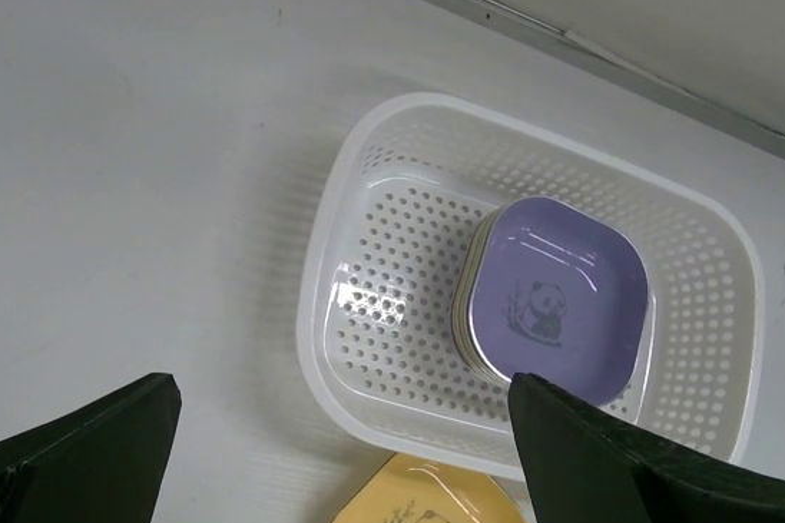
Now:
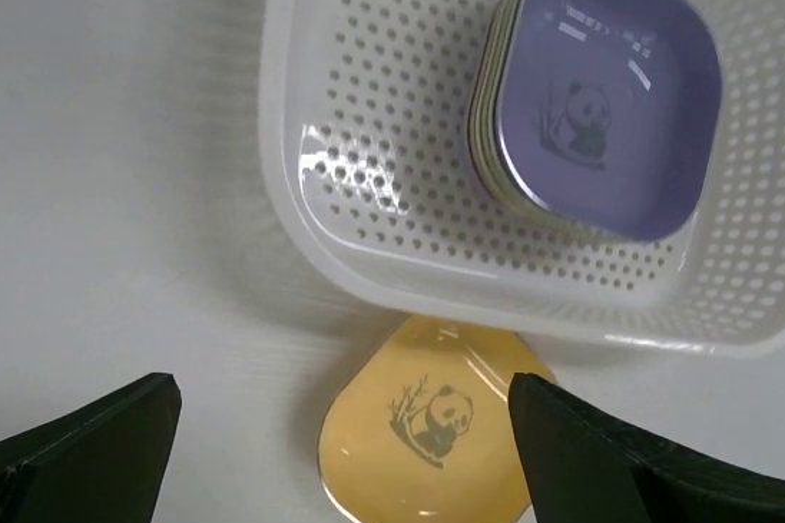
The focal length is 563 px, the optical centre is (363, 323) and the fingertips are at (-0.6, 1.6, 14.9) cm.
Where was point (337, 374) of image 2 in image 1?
[341, 494]
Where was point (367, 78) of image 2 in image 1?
[381, 270]
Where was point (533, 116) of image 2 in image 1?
[503, 305]
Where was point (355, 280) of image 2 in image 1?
[354, 425]
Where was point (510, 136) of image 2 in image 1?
[479, 320]
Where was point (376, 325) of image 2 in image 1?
[373, 457]
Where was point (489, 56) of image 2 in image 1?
[470, 259]
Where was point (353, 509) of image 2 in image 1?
out of view
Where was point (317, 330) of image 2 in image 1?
[327, 456]
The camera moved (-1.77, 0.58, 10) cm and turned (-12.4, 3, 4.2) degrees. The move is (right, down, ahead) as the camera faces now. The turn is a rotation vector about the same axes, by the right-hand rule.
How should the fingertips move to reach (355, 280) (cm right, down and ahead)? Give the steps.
Same point in image 1: (354, 425)
Lens distortion: small
With the camera's turn undone = (354, 425) rotated by (12.4, -3, -4.2) degrees = (328, 304)
Shift in x = 328 - 355 = -27 px
Pixels from centre = 328 - 363 = -35 px
Depth = (focal length * move right - pixels from centre * move ahead) / shift = (563 * (-1.77) - (-35) * 10) / (-27) = (-996.51 - (-350)) / (-27) = -646.51 / (-27) = 23.9 cm
Right of the camera = (x - centre x) * depth / focal length = (355 - 363) * 23.9 / 563 = -0.3 cm
Down from the camera = (y - centre y) * depth / focal length = (280 - 323) * 23.9 / 563 = -1.8 cm
Offset = (right, down, depth) - fingertips = (-0.3, -1.8, 23.9) - (-0.6, 1.6, 14.9) = (0.3, -3.4, 9.0) cm
Is that point where the fingertips would close? no
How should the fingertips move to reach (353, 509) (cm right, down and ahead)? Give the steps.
Same point in image 1: out of view, so can't triangulate
Depth by eye ~ 32.1 cm
Right of the camera = (x - centre x) * depth / focal length = (353 - 363) * 32.1 / 563 = -0.6 cm
Down from the camera = (y - centre y) * depth / focal length = (509 - 323) * 32.1 / 563 = 10.6 cm
Offset = (right, down, depth) - fingertips = (-0.6, 10.6, 32.1) - (-0.6, 1.6, 14.9) = (0.0, 9.0, 17.2) cm
Is that point where the fingertips would close? no
